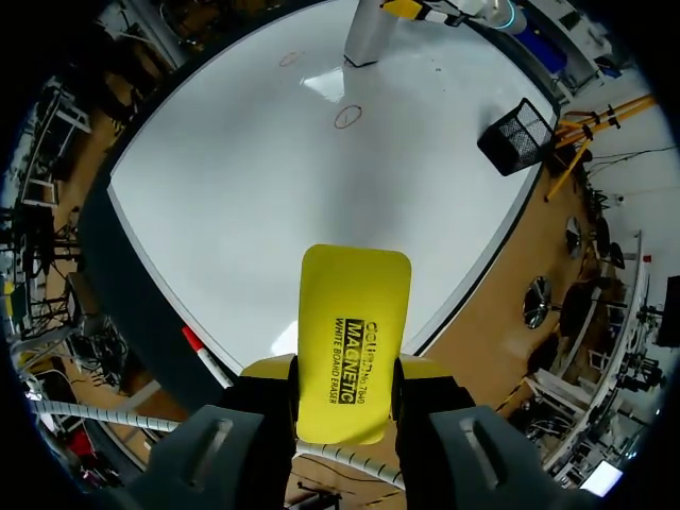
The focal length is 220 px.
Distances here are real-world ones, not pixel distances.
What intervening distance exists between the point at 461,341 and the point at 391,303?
127.0cm

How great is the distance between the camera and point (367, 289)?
0.353 ft

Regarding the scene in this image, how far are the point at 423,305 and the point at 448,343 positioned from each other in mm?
1050

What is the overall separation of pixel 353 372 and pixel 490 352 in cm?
147.1

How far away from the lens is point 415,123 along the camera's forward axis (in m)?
0.259

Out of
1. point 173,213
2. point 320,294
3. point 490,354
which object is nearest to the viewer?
point 320,294

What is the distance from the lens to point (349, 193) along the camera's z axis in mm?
254

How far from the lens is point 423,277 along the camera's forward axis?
0.263 metres

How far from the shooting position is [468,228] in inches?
10.50

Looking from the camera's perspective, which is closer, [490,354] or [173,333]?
[173,333]

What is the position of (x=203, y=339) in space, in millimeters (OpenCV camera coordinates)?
(-191, 107, 243)

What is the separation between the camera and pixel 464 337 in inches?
43.61

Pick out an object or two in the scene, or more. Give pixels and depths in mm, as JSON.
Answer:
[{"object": "eraser", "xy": [353, 329], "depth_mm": 106}]

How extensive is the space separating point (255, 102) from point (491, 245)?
0.395 metres

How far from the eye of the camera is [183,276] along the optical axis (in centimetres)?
24.1

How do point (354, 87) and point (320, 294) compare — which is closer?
point (320, 294)

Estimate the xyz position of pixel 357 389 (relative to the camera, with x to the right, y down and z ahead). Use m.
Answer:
(0.006, 0.069, 0.105)

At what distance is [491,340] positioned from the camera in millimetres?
1123
